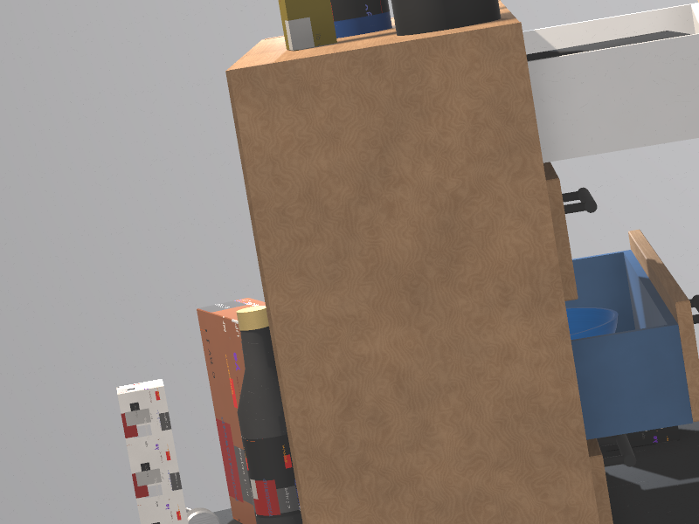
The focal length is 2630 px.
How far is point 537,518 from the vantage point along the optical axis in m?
2.114

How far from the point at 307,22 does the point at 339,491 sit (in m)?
0.401

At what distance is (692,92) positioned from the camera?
208.5cm

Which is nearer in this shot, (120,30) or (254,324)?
(254,324)

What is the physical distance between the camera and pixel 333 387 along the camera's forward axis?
6.902 feet

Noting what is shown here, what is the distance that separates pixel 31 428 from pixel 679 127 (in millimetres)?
5052

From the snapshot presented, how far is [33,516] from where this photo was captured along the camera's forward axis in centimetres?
704.5

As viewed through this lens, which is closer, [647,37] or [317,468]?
[317,468]

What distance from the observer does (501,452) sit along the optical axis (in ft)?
6.915

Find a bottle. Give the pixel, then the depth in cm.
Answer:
(265,425), 241.0 cm

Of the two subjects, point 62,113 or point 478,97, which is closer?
point 478,97

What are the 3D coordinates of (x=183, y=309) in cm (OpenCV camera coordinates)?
(-42.1, 12.1, 665.9)

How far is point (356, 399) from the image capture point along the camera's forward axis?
2.105 meters

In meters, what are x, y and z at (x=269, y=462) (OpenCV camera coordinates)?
(-0.073, 0.184, 2.415)

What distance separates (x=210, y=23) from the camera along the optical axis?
6448 millimetres

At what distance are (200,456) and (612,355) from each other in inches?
183.60

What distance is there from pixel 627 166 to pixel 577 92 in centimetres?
388.6

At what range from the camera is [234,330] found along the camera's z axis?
2.488 metres
